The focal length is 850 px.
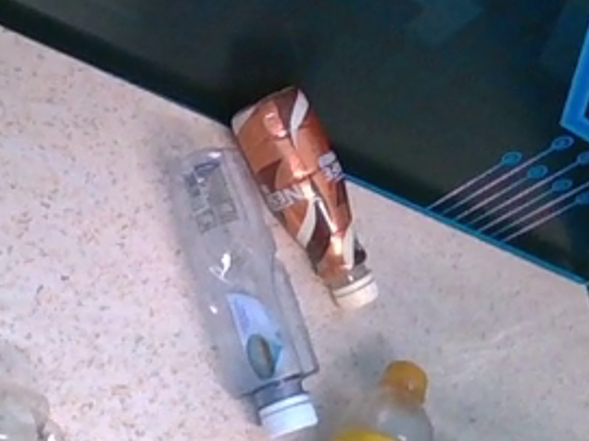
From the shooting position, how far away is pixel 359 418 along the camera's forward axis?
54.7cm

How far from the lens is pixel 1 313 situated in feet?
1.467

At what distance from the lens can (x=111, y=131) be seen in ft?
1.839

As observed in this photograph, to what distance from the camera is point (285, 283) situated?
1.765ft

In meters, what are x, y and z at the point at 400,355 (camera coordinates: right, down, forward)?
(0.079, 0.101, 0.669)

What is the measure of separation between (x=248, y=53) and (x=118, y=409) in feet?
0.883

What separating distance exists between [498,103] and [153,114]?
0.276 m

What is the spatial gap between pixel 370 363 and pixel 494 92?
0.229 meters

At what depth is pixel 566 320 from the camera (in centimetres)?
86.7

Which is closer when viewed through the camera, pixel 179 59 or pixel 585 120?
pixel 179 59

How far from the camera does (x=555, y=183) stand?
2.599 ft

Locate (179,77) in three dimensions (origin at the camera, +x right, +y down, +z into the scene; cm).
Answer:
(-8.6, -10.6, 61.9)

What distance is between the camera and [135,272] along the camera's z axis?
1.720ft

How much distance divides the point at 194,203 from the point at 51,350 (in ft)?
0.440

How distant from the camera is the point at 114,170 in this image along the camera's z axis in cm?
54.8

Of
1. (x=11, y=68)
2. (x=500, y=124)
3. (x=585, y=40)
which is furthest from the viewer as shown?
(x=500, y=124)

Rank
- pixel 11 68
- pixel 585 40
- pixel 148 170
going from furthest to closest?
pixel 585 40
pixel 148 170
pixel 11 68

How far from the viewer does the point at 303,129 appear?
1.986 feet

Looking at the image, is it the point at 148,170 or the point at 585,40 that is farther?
the point at 585,40

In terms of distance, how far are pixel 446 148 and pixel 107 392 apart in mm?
379

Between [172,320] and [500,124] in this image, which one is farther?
[500,124]

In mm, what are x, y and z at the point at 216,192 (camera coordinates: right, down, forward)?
(-50, -18, 536)

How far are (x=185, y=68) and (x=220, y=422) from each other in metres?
0.252
